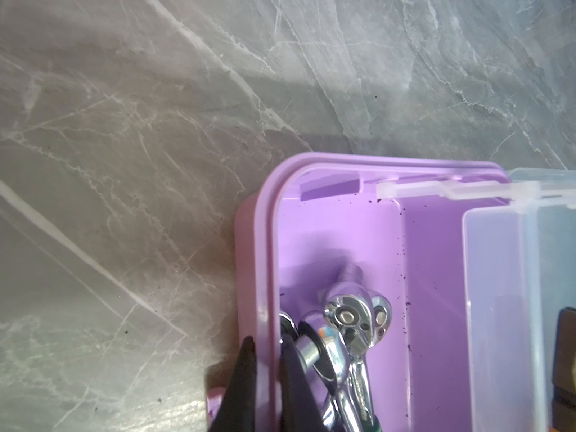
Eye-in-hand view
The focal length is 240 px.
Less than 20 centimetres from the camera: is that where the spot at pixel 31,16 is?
Yes

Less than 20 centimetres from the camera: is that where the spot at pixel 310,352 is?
Yes

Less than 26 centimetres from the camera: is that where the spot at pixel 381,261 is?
Yes

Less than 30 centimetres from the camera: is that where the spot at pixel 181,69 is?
Yes

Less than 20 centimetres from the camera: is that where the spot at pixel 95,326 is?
Yes

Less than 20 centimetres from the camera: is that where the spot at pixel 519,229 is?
Yes

